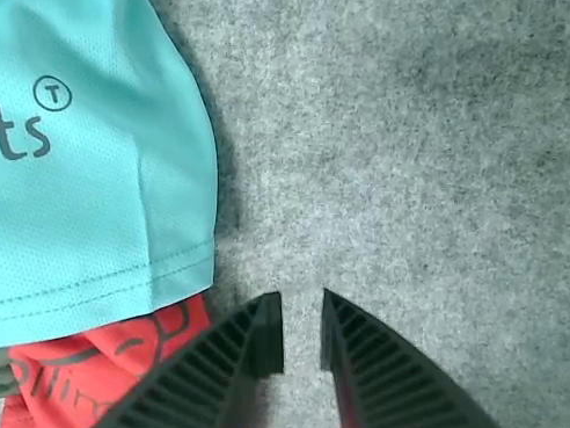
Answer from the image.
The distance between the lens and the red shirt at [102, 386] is 207 mm.
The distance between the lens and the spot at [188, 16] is 225 mm.
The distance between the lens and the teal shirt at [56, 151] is 178 mm.
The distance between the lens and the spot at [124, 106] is 194 mm.
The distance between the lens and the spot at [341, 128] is 229 mm.
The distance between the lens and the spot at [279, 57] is 225 mm.
